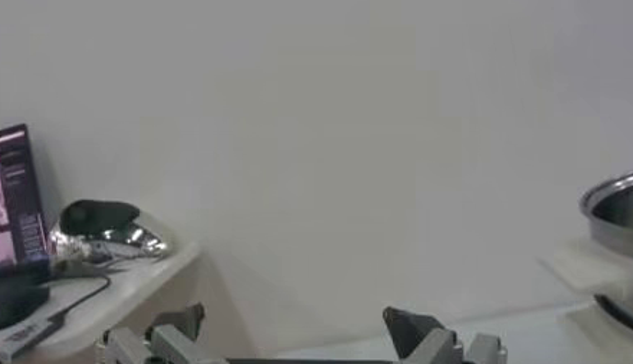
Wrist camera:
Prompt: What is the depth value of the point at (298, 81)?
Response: 0.725 m from the camera.

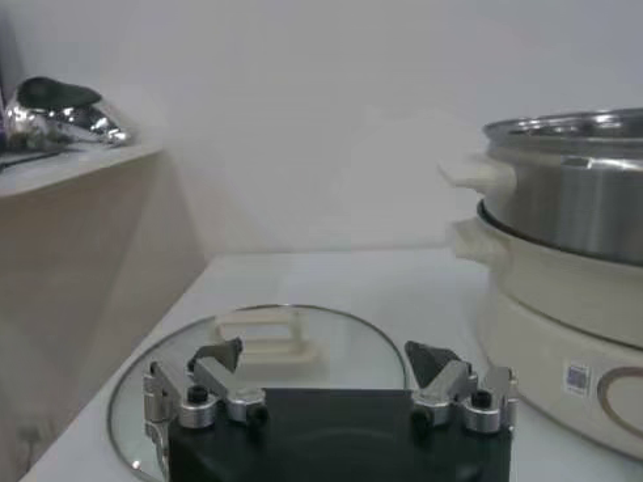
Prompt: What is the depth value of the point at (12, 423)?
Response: 0.988 m from the camera.

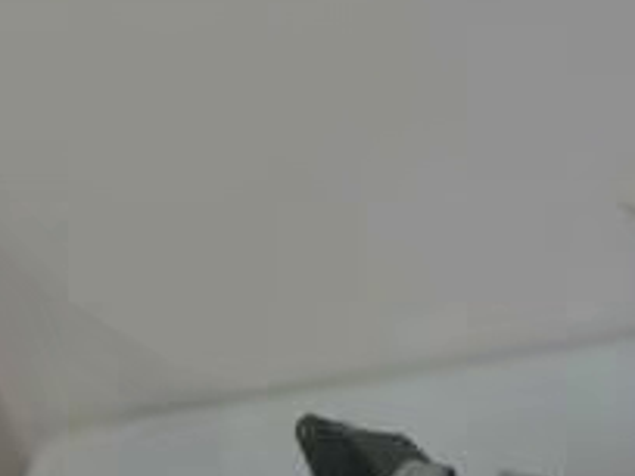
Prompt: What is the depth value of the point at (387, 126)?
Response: 0.740 m from the camera.

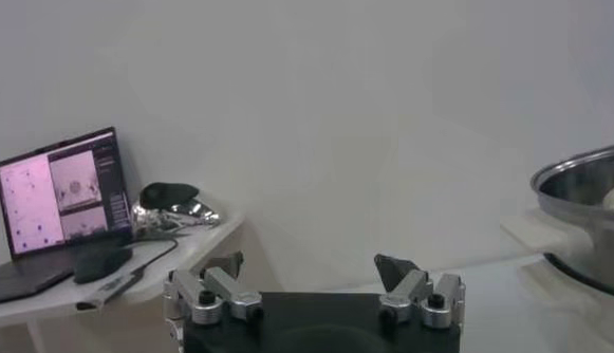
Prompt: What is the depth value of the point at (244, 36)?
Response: 0.716 m from the camera.

